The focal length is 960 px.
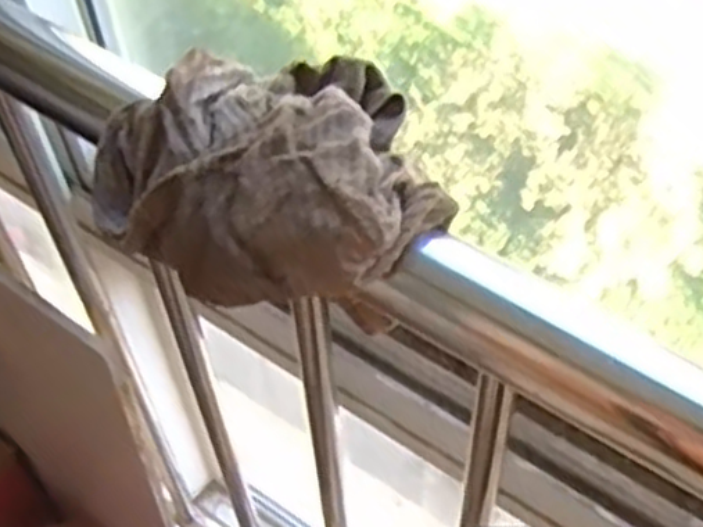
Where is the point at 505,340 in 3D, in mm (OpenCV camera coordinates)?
(72, 36, 451)

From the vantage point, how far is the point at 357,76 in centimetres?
50.6

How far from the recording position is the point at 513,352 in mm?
454

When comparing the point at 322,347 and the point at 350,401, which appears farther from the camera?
the point at 350,401

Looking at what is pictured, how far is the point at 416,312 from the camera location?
1.472ft

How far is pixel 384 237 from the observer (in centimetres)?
42.4

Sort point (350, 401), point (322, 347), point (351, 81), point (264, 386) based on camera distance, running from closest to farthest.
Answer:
point (351, 81) < point (322, 347) < point (350, 401) < point (264, 386)

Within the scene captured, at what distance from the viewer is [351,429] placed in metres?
1.29

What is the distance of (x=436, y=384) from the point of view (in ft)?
2.28

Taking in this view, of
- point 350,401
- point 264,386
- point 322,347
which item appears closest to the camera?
point 322,347

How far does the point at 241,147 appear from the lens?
463 mm

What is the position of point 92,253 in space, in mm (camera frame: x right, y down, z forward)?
(-228, -9, 853)

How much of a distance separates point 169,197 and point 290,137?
2.61 inches

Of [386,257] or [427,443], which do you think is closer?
[386,257]

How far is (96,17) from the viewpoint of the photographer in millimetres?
776

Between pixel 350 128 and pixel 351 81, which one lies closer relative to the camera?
pixel 350 128

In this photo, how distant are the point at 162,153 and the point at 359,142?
11.6cm

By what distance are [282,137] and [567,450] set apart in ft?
1.09

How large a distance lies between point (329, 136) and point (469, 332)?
0.369ft

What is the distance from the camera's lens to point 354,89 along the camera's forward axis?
508 mm

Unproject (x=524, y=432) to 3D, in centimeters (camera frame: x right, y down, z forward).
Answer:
(12.0, 11.7, 66.3)

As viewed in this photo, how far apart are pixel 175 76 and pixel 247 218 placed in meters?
0.09

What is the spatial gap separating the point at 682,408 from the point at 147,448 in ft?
1.96
